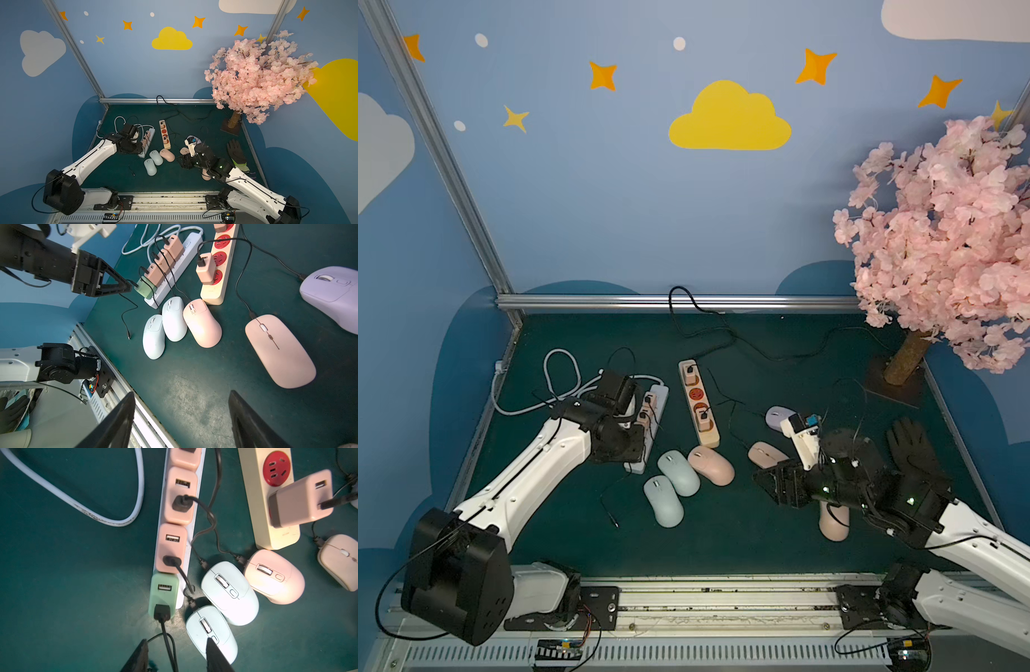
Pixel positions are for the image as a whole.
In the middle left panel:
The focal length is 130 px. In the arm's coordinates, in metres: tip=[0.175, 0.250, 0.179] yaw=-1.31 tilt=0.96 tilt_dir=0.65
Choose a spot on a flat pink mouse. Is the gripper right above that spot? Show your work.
Flat pink mouse: pixel (278, 349)
Where the gripper would land: (222, 394)
Error right in the image ~ 0.097 m
Error up in the image ~ 0.061 m
Image right, in the arm's axes = (cos(yaw), sin(yaw)) = (cos(-1.31), sin(-1.31)) = (0.258, -0.966)
Image up, in the arm's axes = (-sin(yaw), cos(yaw)) = (0.966, 0.258)
Move = error right * image right + error up * image up = 0.097 * (0.258, -0.966) + 0.061 * (0.966, 0.258) = (0.084, -0.078) m
New position = tip + move = (0.175, 0.250) + (0.084, -0.078) = (0.259, 0.172) m
Distance to move = sqrt(0.084**2 + (-0.078)**2) = 0.115 m
Lined up (within 0.02 m)? 0.115 >= 0.02, so no
